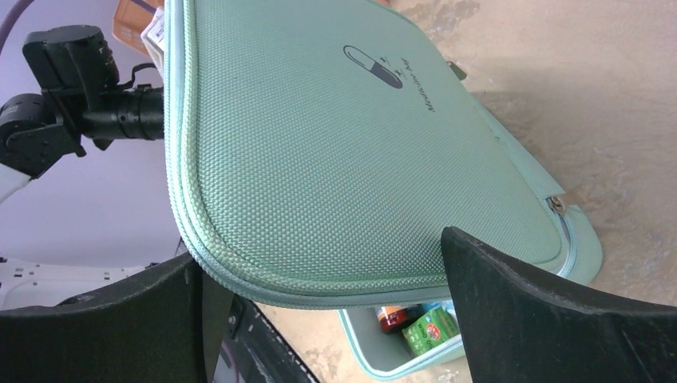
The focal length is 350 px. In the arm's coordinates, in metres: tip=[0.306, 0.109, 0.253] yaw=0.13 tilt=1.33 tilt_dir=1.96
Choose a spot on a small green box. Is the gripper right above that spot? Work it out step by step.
Small green box: at (433, 329)
Going straight down, the gripper lands at: (341, 232)
Gap right in the picture ≈ -0.087 m (as if seen from straight overhead; perspective puts the point's pixel right of the landing spot)
Gap up in the picture ≈ -0.047 m
Picture right, in the arm's axes = (cos(yaw), sin(yaw)) = (cos(0.13), sin(0.13)) = (0.992, 0.130)
Picture up, in the arm's axes = (-sin(yaw), cos(yaw)) = (-0.130, 0.992)
Move = gap right × picture right + gap up × picture up = -0.087 × (0.992, 0.130) + (-0.047) × (-0.130, 0.992) = (-0.080, -0.058) m
Goal = tip + move = (0.306, 0.109) + (-0.080, -0.058) = (0.226, 0.051) m
Length of the move = √((-0.080)² + (-0.058)²) = 0.099 m
Lined up (within 0.02 m)? 0.099 ≥ 0.02, so no
